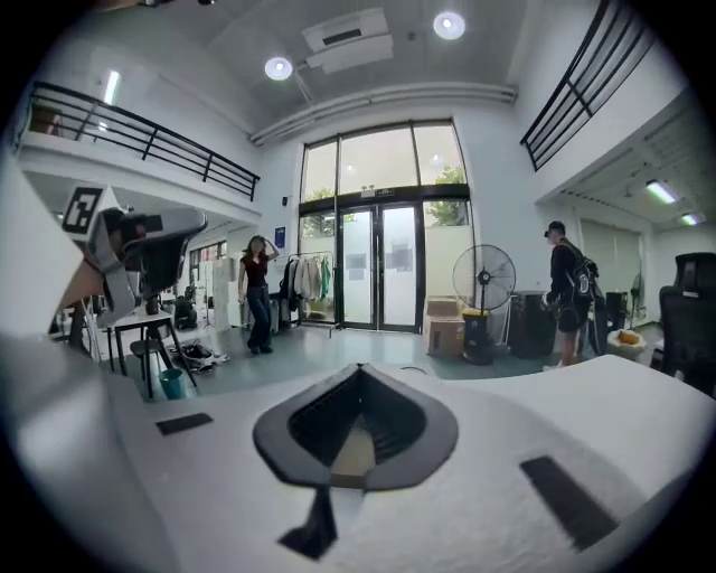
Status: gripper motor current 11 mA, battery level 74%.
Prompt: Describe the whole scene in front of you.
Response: You are looking over a white surface with a dark, open-centred object on it, into a tall white room with railed upper levels on both sides. Glass double doors with windows around them stand at the back, with a clothes rack to their left and a large fan and cardboard boxes to their right. One person stands on the left with a hand raised to their head, and another in dark clothes and a cap stands on the right with a backpack.

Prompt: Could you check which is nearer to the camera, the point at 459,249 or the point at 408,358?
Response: the point at 408,358

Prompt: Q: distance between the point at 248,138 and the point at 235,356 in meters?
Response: 5.51 m

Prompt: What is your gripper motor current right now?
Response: My gripper motor current is 11 mA.

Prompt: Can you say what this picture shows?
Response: It shows a wide-angle view across a white surface into a bright, high-ceilinged room with two people standing near tall glass doors.

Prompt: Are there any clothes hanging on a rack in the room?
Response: Yes, several garments are hanging on a rack.

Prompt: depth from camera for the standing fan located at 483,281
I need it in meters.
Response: 1.85 m

